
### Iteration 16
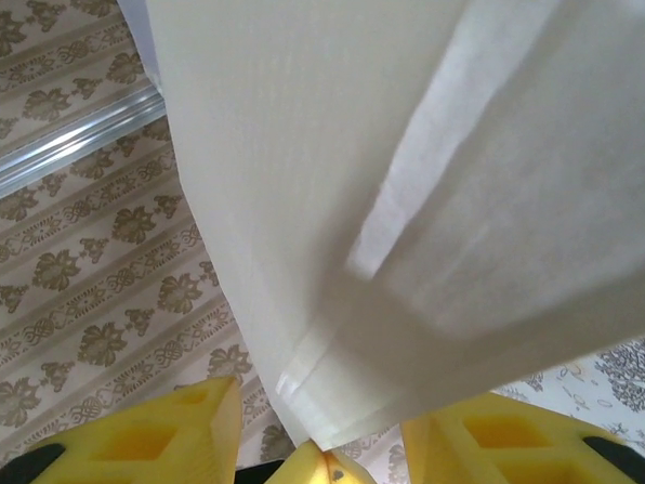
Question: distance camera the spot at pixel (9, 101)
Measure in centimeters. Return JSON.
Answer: {"answer_cm": 59.3}

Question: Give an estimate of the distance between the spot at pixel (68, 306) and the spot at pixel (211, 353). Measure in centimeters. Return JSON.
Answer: {"answer_cm": 23.2}

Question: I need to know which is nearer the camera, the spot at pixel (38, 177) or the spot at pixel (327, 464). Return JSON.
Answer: {"answer": "spot at pixel (327, 464)"}

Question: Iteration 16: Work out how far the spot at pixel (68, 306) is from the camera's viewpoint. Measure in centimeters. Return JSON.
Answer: {"answer_cm": 64.4}

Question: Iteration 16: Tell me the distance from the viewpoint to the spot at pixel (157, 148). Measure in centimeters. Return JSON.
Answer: {"answer_cm": 74.4}


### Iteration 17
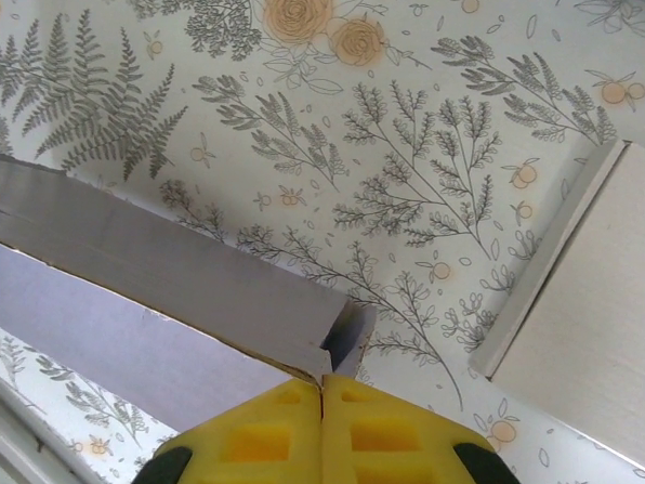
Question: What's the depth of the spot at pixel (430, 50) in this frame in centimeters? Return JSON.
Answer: {"answer_cm": 23.6}

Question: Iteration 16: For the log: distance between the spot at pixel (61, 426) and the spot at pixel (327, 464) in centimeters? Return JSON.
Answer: {"answer_cm": 61.8}

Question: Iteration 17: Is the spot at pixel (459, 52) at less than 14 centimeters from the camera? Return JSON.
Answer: {"answer": false}

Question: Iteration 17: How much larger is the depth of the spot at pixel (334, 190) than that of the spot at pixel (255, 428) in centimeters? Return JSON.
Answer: {"answer_cm": 17.4}

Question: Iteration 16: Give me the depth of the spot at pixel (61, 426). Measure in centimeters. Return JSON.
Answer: {"answer_cm": 59.3}

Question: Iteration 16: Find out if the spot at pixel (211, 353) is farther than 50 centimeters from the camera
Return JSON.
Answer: {"answer": true}

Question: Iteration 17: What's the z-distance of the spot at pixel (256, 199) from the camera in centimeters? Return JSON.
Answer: {"answer_cm": 25.2}

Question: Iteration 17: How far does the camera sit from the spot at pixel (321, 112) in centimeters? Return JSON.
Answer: {"answer_cm": 24.5}

